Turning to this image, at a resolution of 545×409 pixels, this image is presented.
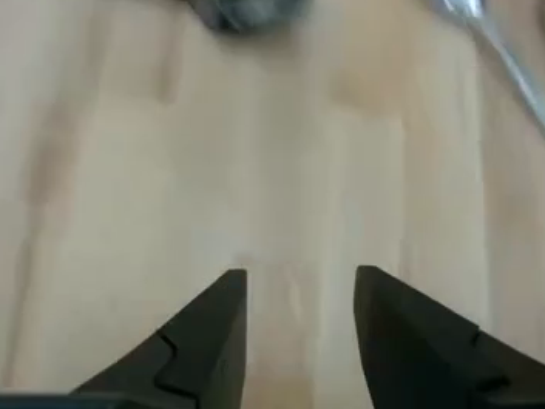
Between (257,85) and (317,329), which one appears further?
(257,85)

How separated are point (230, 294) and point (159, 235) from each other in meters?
0.17

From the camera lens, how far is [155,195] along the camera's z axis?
0.26 meters

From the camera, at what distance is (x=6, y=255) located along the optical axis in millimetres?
240

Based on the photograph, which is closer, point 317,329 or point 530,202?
point 317,329

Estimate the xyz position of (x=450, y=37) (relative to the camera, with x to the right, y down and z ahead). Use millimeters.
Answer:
(108, -102, 306)

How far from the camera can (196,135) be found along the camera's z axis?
0.27 meters

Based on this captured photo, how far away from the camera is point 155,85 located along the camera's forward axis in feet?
0.90

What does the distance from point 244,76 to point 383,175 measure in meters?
0.10

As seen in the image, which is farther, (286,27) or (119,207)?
(286,27)

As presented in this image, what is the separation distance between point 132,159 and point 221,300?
0.19m

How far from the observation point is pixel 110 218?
0.823 ft

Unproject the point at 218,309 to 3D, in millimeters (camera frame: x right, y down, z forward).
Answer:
(-9, 17, 83)

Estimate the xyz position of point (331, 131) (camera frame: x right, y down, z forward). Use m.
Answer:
(0.032, -0.040, 0.278)

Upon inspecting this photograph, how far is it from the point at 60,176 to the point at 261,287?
0.12 metres

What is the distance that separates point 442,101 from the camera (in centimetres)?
29.2

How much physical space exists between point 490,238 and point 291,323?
0.385 feet

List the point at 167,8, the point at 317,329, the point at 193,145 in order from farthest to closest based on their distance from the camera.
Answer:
the point at 167,8 > the point at 193,145 > the point at 317,329

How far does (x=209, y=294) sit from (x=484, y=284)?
0.21 metres

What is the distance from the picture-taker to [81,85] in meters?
0.27

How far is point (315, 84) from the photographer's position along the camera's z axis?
286mm

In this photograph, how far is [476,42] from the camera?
30.7 cm

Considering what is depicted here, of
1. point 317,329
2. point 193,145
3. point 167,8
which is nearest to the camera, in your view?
point 317,329
